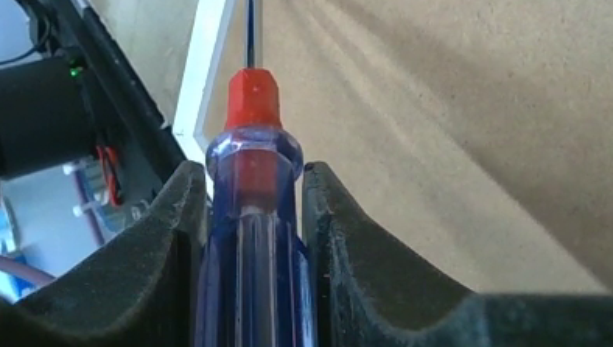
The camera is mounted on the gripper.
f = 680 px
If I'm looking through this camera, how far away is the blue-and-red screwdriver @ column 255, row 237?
126mm
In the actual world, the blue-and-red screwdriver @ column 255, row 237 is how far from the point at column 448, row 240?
71mm
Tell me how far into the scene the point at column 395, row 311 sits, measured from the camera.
73mm
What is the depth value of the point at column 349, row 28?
187mm
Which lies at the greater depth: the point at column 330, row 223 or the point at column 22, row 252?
the point at column 22, row 252
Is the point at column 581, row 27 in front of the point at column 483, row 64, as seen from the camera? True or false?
true
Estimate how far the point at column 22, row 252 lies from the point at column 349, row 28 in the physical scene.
789mm
